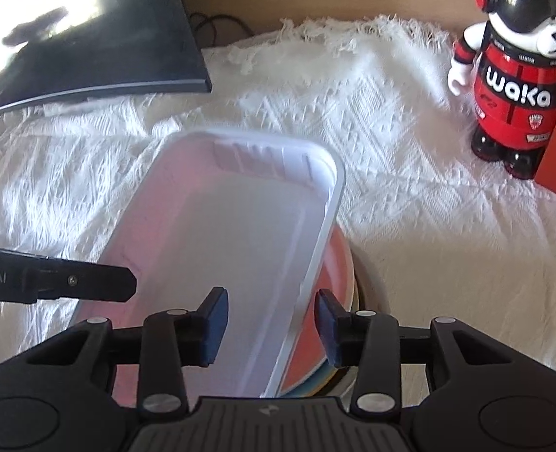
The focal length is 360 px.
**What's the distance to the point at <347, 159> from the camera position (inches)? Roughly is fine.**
Somewhere near 16 in.

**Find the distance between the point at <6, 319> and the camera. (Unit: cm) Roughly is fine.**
The depth is 38 cm.

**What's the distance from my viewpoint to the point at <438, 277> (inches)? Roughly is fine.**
Roughly 12 in.

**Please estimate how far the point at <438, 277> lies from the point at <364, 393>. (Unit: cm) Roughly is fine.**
Close to 28 cm.

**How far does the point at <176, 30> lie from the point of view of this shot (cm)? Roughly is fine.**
Approximately 35 cm.

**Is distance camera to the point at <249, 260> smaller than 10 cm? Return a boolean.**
false

